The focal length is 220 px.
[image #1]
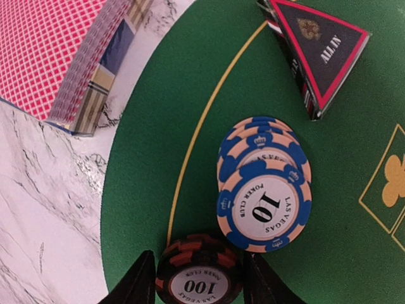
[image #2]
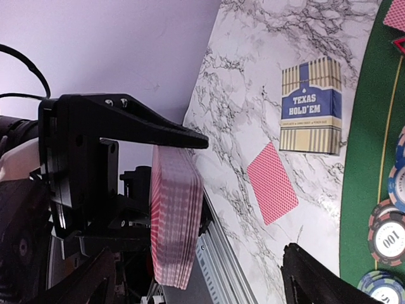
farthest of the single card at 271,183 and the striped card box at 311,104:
The single card.
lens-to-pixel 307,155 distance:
0.206 meters.
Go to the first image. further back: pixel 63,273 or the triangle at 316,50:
Pixel 63,273.
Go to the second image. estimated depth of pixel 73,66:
0.436 meters.
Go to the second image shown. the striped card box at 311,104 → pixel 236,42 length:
0.222 meters.
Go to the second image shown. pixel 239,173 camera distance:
0.317 meters.
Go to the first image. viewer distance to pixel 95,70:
0.083 meters.
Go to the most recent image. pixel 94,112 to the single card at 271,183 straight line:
0.214 meters.
